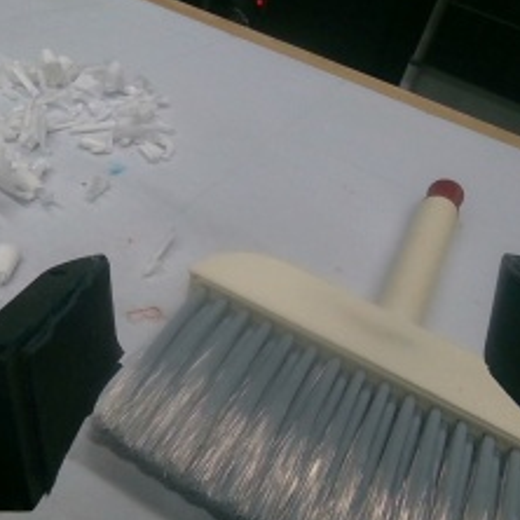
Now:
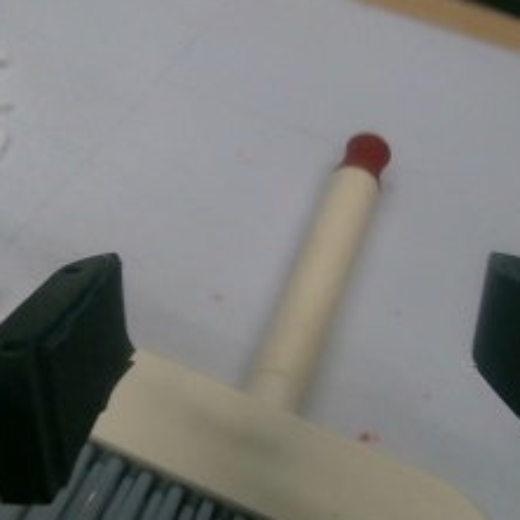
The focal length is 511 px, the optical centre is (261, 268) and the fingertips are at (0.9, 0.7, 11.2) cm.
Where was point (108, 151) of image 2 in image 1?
[247, 168]
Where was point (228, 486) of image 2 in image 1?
[378, 358]
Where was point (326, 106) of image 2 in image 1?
[408, 166]
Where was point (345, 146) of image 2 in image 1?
[427, 189]
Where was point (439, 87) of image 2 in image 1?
[493, 168]
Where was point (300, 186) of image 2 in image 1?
[394, 211]
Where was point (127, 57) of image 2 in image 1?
[255, 115]
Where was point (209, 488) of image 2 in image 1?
[364, 356]
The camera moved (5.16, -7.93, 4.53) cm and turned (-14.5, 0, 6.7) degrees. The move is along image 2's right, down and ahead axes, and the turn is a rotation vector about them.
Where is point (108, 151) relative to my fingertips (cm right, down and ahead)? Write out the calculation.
Same point in image 1: (247, 168)
Lens distortion: small
With the camera's turn undone = (247, 168) rotated by (14.5, 0, -6.7) degrees = (225, 26)
Disparity in y = 26 - 151 = -125 px
Pixels from centre = 26 - 268 = -242 px
Depth = (focal length × move down - pixels from centre × move ahead) / disparity = (511 × (-7.93) - (-242) × 4.53) / (-125) = (-4052.23 - (-1096.26)) / (-125) = -2955.97 / (-125) = 23.6 cm
Right of the camera = (x - centre x) × depth / focal length = (108 - 261) × 23.6 / 511 = -7.1 cm
Down from the camera = (y - centre y) × depth / focal length = (151 - 268) × 23.6 / 511 = -5.4 cm
Offset = (right, down, depth) - fingertips = (-7.1, -5.4, 23.6) - (0.9, 0.7, 11.2) = (-8.0, -6.1, 12.4) cm
Between the fingers? no
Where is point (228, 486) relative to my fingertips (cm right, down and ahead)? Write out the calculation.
Same point in image 1: (378, 358)
Lens distortion: small
With the camera's turn undone = (378, 358) rotated by (14.5, 0, -6.7) degrees = (379, 214)
Disparity in y = 214 - 486 = -272 px
Pixels from centre = 214 - 268 = -54 px
Depth = (focal length × move down - pixels from centre × move ahead) / disparity = (511 × (-7.93) - (-54) × 4.53) / (-272) = (-4052.23 - (-244.62)) / (-272) = -3807.61 / (-272) = 14.0 cm
Right of the camera = (x - centre x) × depth / focal length = (228 - 261) × 14.0 / 511 = -0.9 cm
Down from the camera = (y - centre y) × depth / focal length = (486 - 268) × 14.0 / 511 = 6.0 cm
Offset = (right, down, depth) - fingertips = (-0.9, 6.0, 14.0) - (0.9, 0.7, 11.2) = (-1.8, 5.3, 2.8) cm
Between the fingers? no
